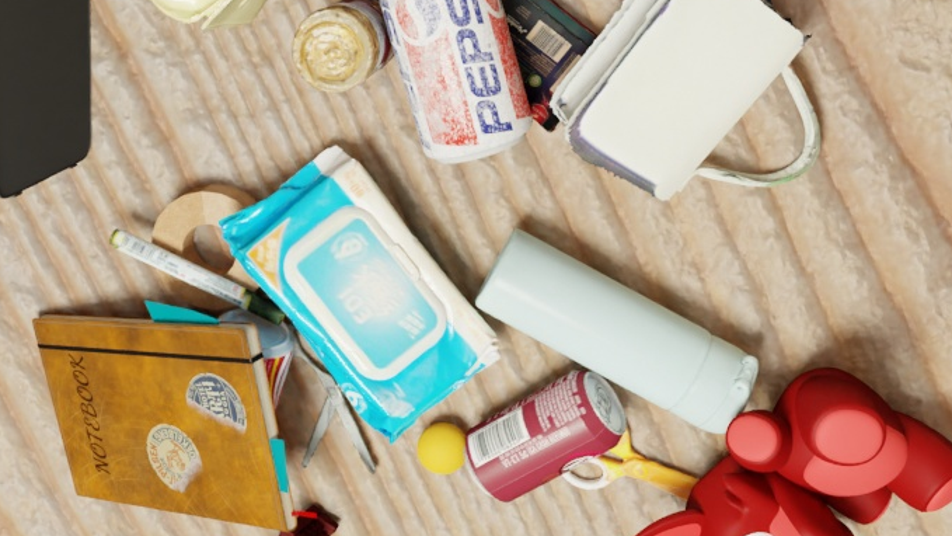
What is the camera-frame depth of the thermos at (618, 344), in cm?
93.1
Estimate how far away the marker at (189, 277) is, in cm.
97.8
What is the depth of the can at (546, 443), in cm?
96.0
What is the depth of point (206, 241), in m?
0.981
